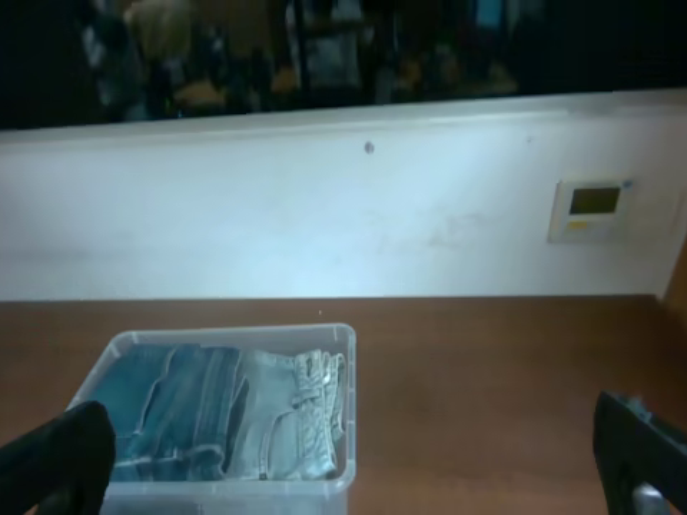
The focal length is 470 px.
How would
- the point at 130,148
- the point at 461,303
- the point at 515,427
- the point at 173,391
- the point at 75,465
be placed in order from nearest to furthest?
the point at 75,465
the point at 173,391
the point at 515,427
the point at 130,148
the point at 461,303

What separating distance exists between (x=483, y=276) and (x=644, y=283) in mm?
318

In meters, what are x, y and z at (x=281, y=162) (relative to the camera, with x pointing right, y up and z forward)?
(-0.116, 0.176, 0.858)

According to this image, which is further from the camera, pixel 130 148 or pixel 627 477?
pixel 130 148

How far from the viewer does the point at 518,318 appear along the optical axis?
925 millimetres

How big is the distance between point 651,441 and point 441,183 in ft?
2.641

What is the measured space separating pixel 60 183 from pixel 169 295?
32.1 cm

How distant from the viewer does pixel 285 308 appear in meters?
1.003

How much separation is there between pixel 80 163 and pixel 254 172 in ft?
1.148

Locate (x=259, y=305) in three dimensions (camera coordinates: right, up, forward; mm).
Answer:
(-184, -105, 1020)

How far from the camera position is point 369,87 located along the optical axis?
0.838 metres

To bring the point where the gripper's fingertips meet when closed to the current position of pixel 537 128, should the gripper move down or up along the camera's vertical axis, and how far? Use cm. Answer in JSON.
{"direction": "up", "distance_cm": 25.3}

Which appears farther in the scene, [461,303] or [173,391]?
[461,303]

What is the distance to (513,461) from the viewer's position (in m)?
0.660

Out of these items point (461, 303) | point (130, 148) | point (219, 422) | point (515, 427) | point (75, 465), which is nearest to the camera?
point (75, 465)

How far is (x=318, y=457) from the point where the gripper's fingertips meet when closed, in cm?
51.6

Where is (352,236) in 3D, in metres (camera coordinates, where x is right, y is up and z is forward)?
(0.018, 0.041, 0.930)

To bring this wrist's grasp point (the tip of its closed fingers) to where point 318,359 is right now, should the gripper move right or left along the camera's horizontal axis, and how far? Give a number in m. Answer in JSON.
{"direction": "left", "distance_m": 0.035}

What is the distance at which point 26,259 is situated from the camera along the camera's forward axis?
1.031 metres

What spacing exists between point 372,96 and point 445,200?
0.234 m

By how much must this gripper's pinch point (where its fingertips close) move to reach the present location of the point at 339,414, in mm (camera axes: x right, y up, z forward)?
(-3, -170, 511)

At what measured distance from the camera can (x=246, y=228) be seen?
941mm

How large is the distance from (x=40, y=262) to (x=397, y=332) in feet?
2.666

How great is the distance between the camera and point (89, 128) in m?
0.901

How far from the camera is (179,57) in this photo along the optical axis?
0.835 meters

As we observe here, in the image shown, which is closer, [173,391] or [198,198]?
[173,391]

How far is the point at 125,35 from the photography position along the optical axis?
2.694ft
